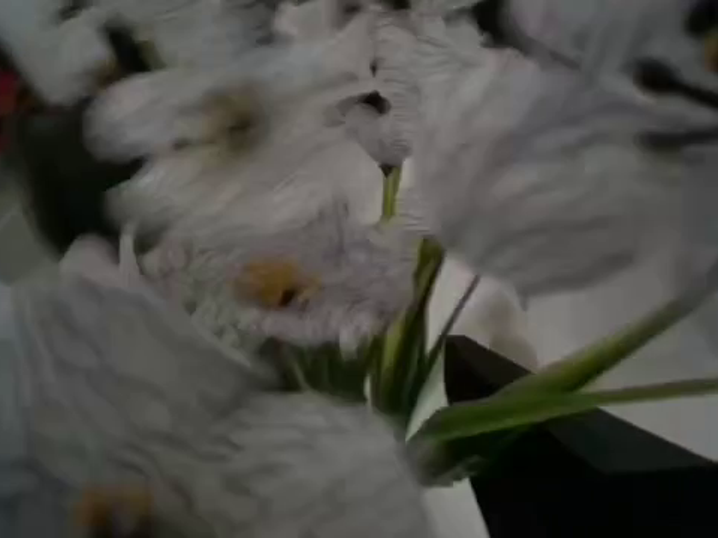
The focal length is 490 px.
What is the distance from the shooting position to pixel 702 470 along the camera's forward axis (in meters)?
0.05

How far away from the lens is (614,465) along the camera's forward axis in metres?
0.06

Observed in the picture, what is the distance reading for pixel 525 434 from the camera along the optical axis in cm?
7.4

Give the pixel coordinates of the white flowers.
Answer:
(277, 269)

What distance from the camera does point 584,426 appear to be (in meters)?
0.07
